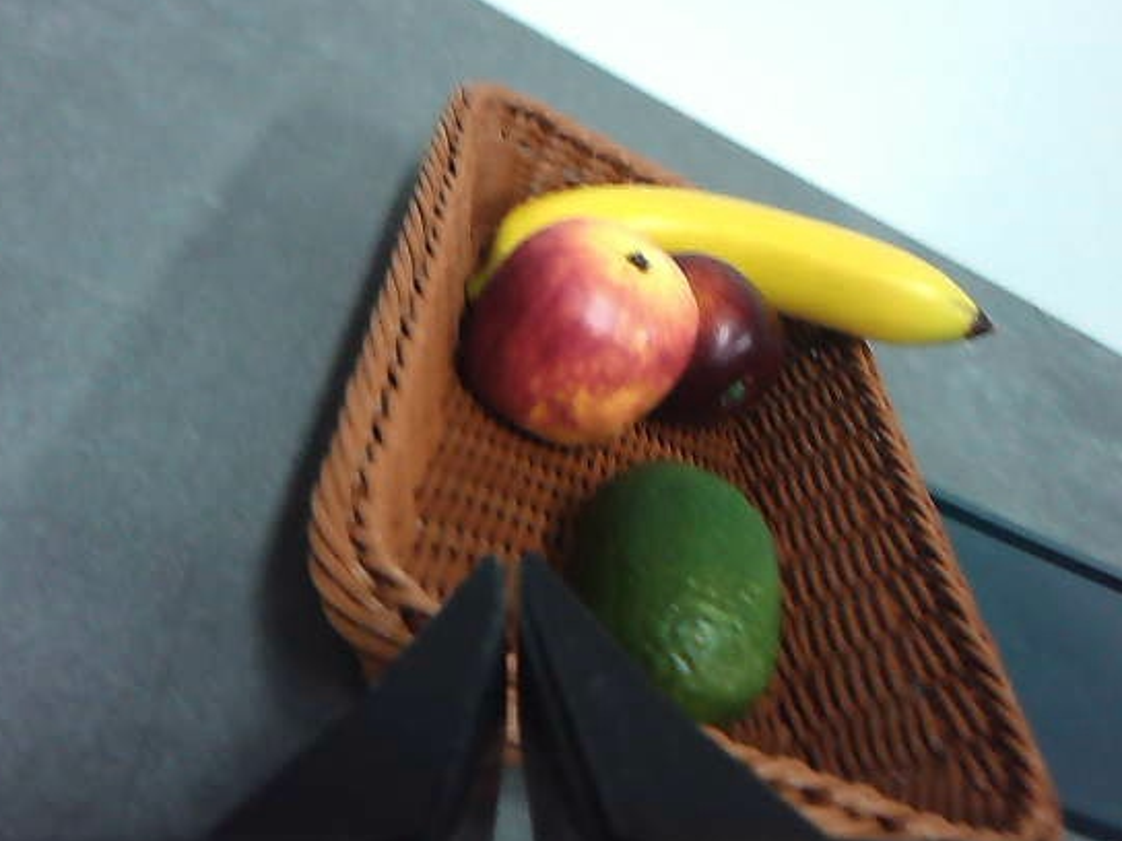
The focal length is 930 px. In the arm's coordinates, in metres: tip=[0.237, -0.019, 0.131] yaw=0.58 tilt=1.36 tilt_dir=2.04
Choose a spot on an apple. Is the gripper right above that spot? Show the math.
Apple: at (580, 330)
Spot straight below the gripper: below the image
Offset right in the image ~ 0.044 m
Offset up in the image ~ 0.152 m
Image right, in the arm's axes = (cos(yaw), sin(yaw)) = (cos(0.58), sin(0.58)) = (0.836, 0.548)
Image up, in the arm's axes = (-sin(yaw), cos(yaw)) = (-0.548, 0.836)
Move = offset right * image right + offset up * image up = 0.044 * (0.836, 0.548) + 0.152 * (-0.548, 0.836) = (-0.047, 0.151) m
New position = tip + move = (0.237, -0.019) + (-0.047, 0.151) = (0.190, 0.132) m
Distance to move = sqrt((-0.047)**2 + 0.151**2) = 0.158 m
Lined up (within 0.02 m)? 0.158 >= 0.02, so no
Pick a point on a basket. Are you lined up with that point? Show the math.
Basket: at (378, 483)
Spot straight below the gripper: below the image
Offset right in the image ~ -0.009 m
Offset up in the image ~ 0.060 m
Image right, in the arm's axes = (cos(yaw), sin(yaw)) = (cos(0.58), sin(0.58)) = (0.836, 0.548)
Image up, in the arm's axes = (-sin(yaw), cos(yaw)) = (-0.548, 0.836)
Move = offset right * image right + offset up * image up = -0.009 * (0.836, 0.548) + 0.060 * (-0.548, 0.836) = (-0.040, 0.045) m
New position = tip + move = (0.237, -0.019) + (-0.040, 0.045) = (0.197, 0.026) m
Distance to move = sqrt((-0.040)**2 + 0.045**2) = 0.060 m
Lined up (within 0.02 m)? 0.060 >= 0.02, so no
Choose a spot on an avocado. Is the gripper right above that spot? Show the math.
Avocado: at (679, 588)
Spot straight below the gripper: below the image
Offset right in the image ~ 0.075 m
Offset up in the image ~ 0.075 m
Image right, in the arm's axes = (cos(yaw), sin(yaw)) = (cos(0.58), sin(0.58)) = (0.836, 0.548)
Image up, in the arm's axes = (-sin(yaw), cos(yaw)) = (-0.548, 0.836)
Move = offset right * image right + offset up * image up = 0.075 * (0.836, 0.548) + 0.075 * (-0.548, 0.836) = (0.022, 0.104) m
New position = tip + move = (0.237, -0.019) + (0.022, 0.104) = (0.259, 0.085) m
Distance to move = sqrt(0.022**2 + 0.104**2) = 0.106 m
Lined up (within 0.02 m)? 0.106 >= 0.02, so no
